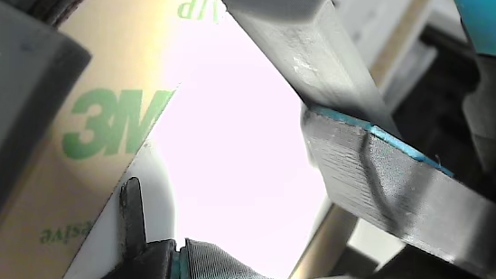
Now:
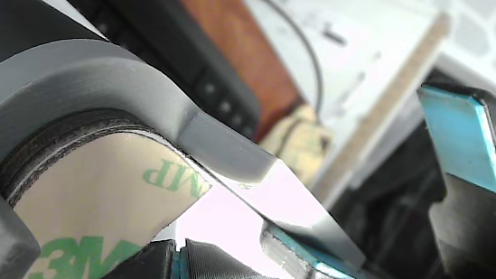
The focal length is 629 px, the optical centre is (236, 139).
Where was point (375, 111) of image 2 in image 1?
[373, 69]
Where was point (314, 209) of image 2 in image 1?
[361, 71]
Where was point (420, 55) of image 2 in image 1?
[413, 11]
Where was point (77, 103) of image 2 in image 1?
out of view
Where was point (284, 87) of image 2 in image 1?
hidden
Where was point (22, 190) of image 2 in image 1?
[60, 21]
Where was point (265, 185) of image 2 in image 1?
[315, 26]
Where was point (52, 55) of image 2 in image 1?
out of view
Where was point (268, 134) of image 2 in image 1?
hidden
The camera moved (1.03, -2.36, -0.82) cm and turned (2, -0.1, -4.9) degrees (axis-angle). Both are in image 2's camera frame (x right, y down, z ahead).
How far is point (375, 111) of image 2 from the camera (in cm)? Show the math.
Same point in image 1: (373, 69)
Lens distortion: small
Without the rotation = (373, 69) rotated by (-2, 0.1, 4.9) degrees = (378, 103)
Shift in y = 103 - 111 = -8 px, too small to triangulate
Depth by eye: about 168.9 cm
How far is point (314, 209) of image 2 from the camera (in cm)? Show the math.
Same point in image 1: (361, 71)
Lens distortion: small
Without the rotation = (361, 71) rotated by (-2, 0.1, 4.9) degrees = (366, 104)
Shift in y = 104 - 209 = -105 px
Pixels from centre = 104 - 139 = -35 px
Depth = (focal length * move down - pixels from centre * move ahead) / shift = (629 * (-2.36) - (-35) * (-0.82)) / (-105) = (-1484.44 - 28.7) / (-105) = -1513.14 / (-105) = 14.4 cm
